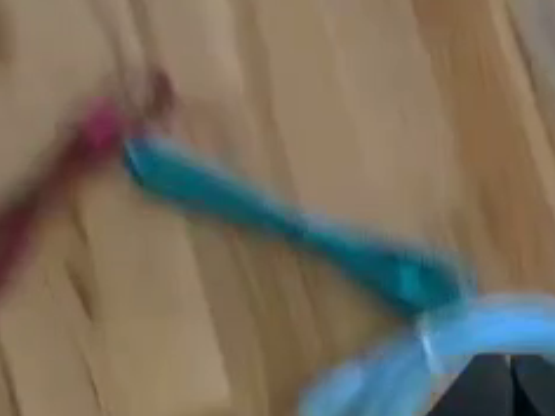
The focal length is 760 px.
Say whether the spot at pixel 353,29 is located less than 0.8m from the camera that shot this.
a) No
b) Yes
b) Yes
Please report the distance between the lens and the spot at pixel 109,247.
a) 0.37m
b) 0.22m
a) 0.37m
How far from the camera would you say the spot at pixel 146,412 is?
a) 0.23m
b) 0.35m
b) 0.35m
